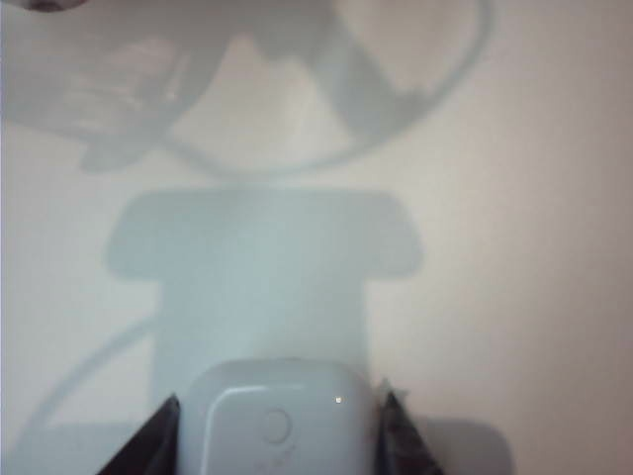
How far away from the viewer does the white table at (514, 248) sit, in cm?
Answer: 11.4 cm
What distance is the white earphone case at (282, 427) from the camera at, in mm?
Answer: 84 mm
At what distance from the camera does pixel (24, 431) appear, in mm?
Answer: 102 mm
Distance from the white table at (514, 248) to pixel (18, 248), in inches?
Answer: 5.0 in
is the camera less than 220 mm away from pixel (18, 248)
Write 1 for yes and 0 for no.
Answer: 1
